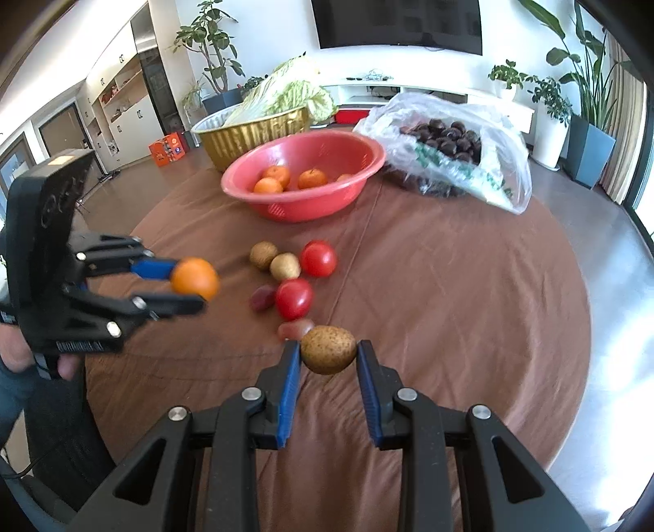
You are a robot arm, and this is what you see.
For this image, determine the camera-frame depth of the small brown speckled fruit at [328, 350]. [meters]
0.112 meters
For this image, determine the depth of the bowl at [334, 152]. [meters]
0.323 meters
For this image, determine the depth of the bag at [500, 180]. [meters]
0.266 meters
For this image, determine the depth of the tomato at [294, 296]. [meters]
0.180 meters
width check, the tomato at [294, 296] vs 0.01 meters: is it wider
yep
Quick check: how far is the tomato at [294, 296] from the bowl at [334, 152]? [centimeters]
24.5 centimeters
